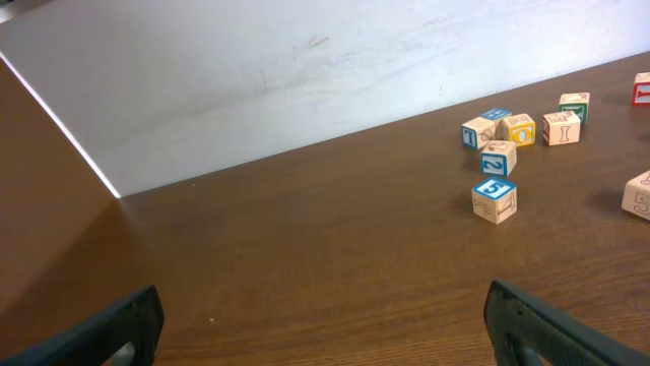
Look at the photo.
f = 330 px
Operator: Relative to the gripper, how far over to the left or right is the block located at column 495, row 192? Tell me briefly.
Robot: 16.5 centimeters right or so.
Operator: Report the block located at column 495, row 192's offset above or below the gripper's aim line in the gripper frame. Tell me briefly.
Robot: The gripper should go 7.6 centimeters down.
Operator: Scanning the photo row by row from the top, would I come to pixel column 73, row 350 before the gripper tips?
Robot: No.
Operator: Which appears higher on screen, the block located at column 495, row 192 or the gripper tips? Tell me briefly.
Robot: In the picture, the block located at column 495, row 192 appears higher than the gripper tips.
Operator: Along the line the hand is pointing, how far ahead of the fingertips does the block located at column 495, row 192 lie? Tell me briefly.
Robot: Around 21.3 centimeters to go.
